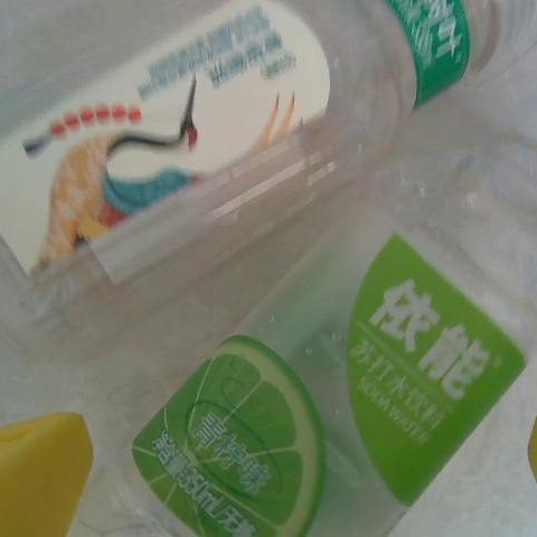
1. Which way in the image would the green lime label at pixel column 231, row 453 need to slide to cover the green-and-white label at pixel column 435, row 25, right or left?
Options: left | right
right
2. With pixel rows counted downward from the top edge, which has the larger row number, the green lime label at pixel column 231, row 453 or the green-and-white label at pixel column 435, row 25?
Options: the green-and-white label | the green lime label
the green lime label
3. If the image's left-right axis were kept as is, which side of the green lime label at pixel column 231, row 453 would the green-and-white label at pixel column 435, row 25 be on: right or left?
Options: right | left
right
